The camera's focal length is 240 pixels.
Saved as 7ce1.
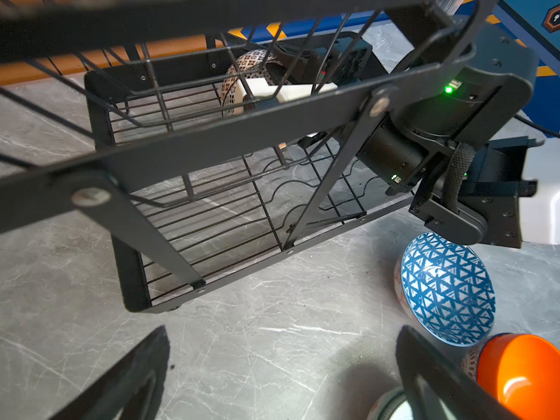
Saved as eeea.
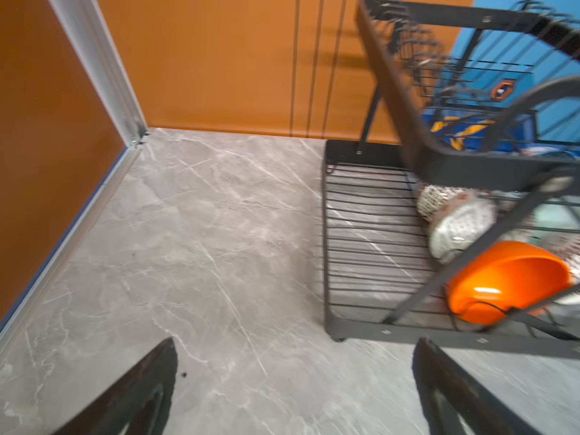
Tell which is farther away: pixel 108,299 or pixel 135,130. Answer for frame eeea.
Pixel 135,130
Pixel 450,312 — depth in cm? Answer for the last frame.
30.8 cm
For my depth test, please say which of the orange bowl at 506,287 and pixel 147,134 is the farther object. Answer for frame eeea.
Pixel 147,134
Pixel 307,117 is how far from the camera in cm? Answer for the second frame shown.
51.8 cm
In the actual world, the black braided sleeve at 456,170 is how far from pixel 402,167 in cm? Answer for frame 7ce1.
4.0 cm
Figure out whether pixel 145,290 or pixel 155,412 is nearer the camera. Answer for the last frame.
Pixel 155,412
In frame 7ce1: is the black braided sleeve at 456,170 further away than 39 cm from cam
No
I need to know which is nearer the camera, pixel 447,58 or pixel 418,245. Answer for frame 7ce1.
Pixel 447,58
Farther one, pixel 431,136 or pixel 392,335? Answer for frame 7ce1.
Pixel 392,335
